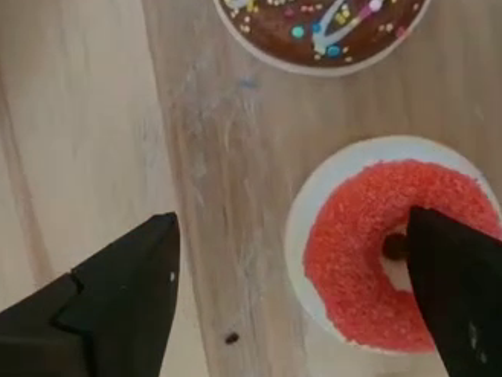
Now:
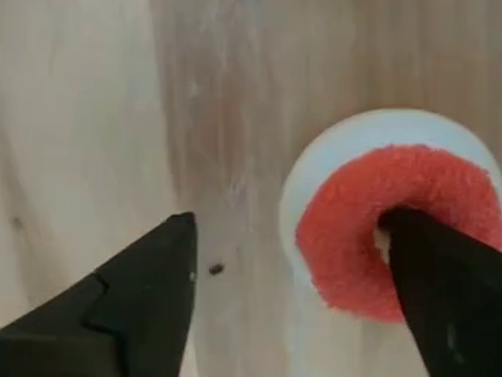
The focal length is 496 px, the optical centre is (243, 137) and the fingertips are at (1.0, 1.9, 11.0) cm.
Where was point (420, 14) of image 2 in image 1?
[404, 93]
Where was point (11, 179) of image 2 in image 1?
[38, 248]
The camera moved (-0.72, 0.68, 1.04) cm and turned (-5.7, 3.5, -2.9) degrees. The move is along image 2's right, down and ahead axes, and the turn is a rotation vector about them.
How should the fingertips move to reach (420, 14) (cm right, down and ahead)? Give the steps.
Match in image 1: (404, 93)
Lens distortion: small
Without the rotation = (404, 93) rotated by (5.7, -3.5, 2.9) degrees = (376, 51)
Parallax in x = 376 - 420 = -44 px
Pixels from centre = 376 - 243 = 133 px
Depth = (focal length * move right - pixels from centre * move ahead) / parallax = (496 * (-0.72) - 133 * 1.04) / (-44) = (-357.12 - 138.32) / (-44) = -495.44 / (-44) = 11.3 cm
Right of the camera = (x - centre x) * depth / focal length = (420 - 243) * 11.3 / 496 = 4.0 cm
Down from the camera = (y - centre y) * depth / focal length = (14 - 137) * 11.3 / 496 = -2.8 cm
From the fingertips = (right, down, depth) - fingertips = (4.0, -2.8, 11.3) - (1.0, 1.9, 11.0) = (3.0, -4.7, 0.3) cm
Between the fingers? no
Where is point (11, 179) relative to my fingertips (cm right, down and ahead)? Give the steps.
Match in image 1: (38, 248)
Lens distortion: too large to triangulate
Depth ~ 13.3 cm
Right of the camera = (x - centre x) * depth / focal length = (11 - 243) * 13.3 / 496 = -6.2 cm
Down from the camera = (y - centre y) * depth / focal length = (179 - 137) * 13.3 / 496 = 1.1 cm
From the fingertips = (right, down, depth) - fingertips = (-6.2, 1.1, 13.3) - (1.0, 1.9, 11.0) = (-7.2, -0.8, 2.3) cm
Between the fingers? no
